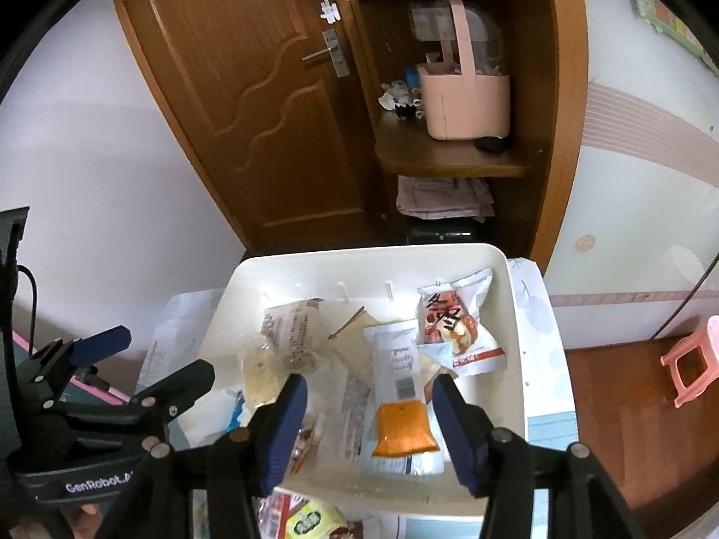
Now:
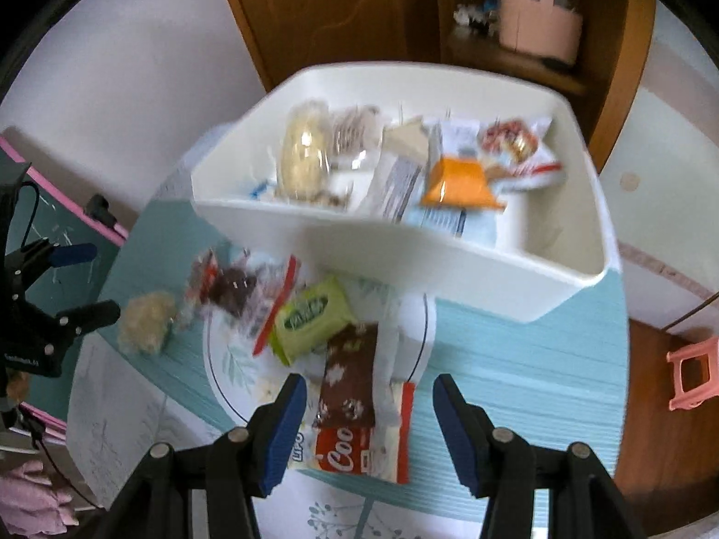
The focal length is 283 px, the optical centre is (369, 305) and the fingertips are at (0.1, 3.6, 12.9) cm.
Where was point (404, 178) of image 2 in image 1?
[357, 402]
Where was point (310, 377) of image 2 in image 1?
out of view
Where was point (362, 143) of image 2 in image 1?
[312, 358]
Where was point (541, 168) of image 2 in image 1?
[483, 354]
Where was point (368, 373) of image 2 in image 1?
out of view
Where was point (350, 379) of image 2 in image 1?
out of view
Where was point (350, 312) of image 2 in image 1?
[340, 518]
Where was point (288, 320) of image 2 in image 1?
[295, 527]
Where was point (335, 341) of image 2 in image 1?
[335, 535]
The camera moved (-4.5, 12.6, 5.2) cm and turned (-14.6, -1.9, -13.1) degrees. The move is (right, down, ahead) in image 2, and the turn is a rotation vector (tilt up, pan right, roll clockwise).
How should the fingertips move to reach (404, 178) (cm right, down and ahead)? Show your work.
Match in image 1: (357, 402)
Lens distortion: too large to triangulate
Depth ≈ 21.5 cm
Right of the camera ≈ 2.9 cm
Down from the camera ≈ -10.5 cm
Offset = (right, down, depth) - fingertips = (2.9, -10.5, 21.5) - (0.1, 3.6, 12.9) = (2.8, -14.1, 8.6) cm
Between the fingers? no
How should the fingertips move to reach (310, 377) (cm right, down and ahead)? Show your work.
Match in image 1: out of view, so can't triangulate
Depth ≈ 19.6 cm
Right of the camera ≈ -4.3 cm
Down from the camera ≈ 5.2 cm
Offset = (right, down, depth) - fingertips = (-4.3, 5.2, 19.6) - (0.1, 3.6, 12.9) = (-4.4, 1.6, 6.7) cm
Between the fingers? no
